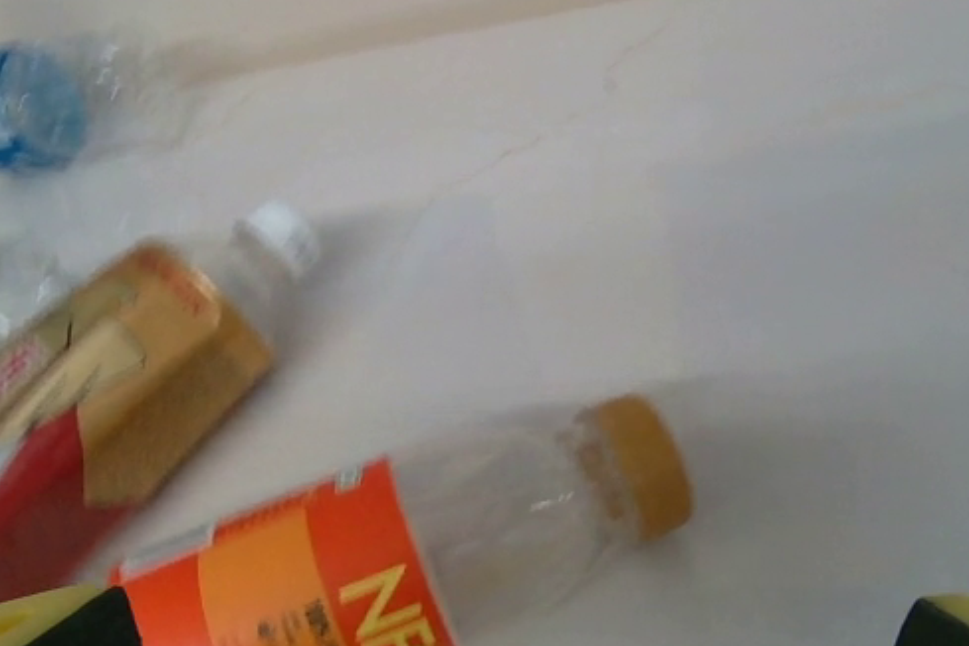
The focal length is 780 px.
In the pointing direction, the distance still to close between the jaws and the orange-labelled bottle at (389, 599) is 0.069 metres.
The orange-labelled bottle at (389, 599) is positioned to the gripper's left.
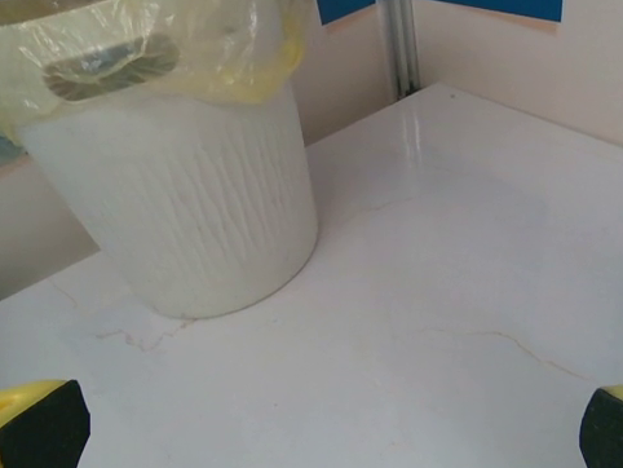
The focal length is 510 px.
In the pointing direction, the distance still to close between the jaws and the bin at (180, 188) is 0.282 metres.
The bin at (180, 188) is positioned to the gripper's left.
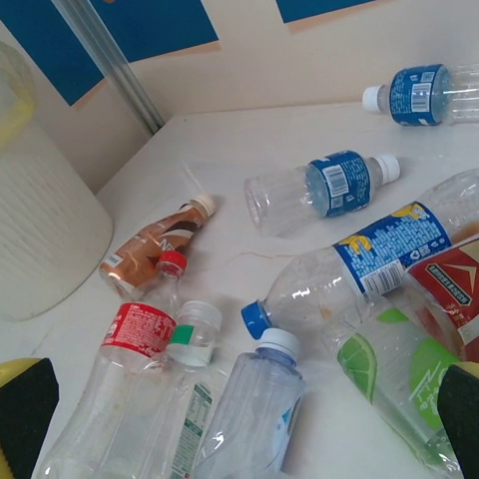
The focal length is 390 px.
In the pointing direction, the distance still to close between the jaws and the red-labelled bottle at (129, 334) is 0.204 metres.
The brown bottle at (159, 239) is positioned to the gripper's left.
